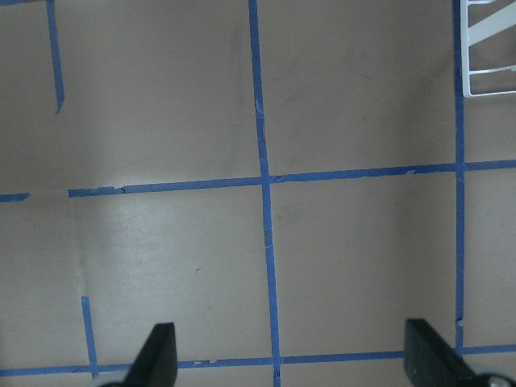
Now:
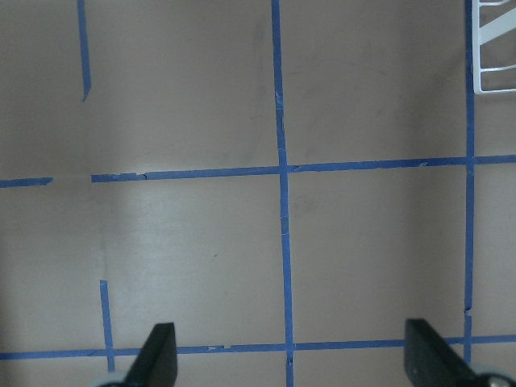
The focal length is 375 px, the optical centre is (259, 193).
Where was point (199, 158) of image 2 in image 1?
[178, 170]
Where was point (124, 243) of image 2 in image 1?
[104, 258]
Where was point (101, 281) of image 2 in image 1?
[83, 298]
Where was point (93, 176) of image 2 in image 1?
[70, 191]
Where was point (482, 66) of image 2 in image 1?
[471, 68]
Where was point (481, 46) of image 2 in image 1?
[470, 47]
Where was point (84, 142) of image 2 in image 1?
[59, 156]
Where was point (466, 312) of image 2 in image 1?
[457, 322]
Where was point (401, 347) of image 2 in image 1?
[391, 359]
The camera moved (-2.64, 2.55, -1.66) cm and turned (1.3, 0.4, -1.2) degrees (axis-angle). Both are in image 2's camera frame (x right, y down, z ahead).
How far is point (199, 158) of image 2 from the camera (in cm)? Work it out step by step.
Same point in image 1: (178, 170)
Lens distortion: small
Without the rotation = (178, 170) rotated by (-1.3, -0.4, 1.2) degrees = (176, 177)
Parallax in x = 176 - 199 = -23 px
Pixels from centre = 176 - 259 = -83 px
Depth = (focal length × move right - pixels from centre × move ahead) / parallax = (375 × (-2.64) - (-83) × (-1.66)) / (-23) = (-990 - 137.78) / (-23) = -1127.78 / (-23) = 49.0 cm
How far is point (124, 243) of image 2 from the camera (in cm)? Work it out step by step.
Same point in image 1: (104, 258)
Lens distortion: small
Without the rotation = (104, 258) rotated by (-1.3, -0.4, 1.2) degrees = (99, 264)
Parallax in x = 99 - 124 = -25 px
Pixels from centre = 99 - 259 = -160 px
Depth = (focal length × move right - pixels from centre × move ahead) / parallax = (375 × (-2.64) - (-160) × (-1.66)) / (-25) = (-990 - 265.6) / (-25) = -1255.6 / (-25) = 50.2 cm
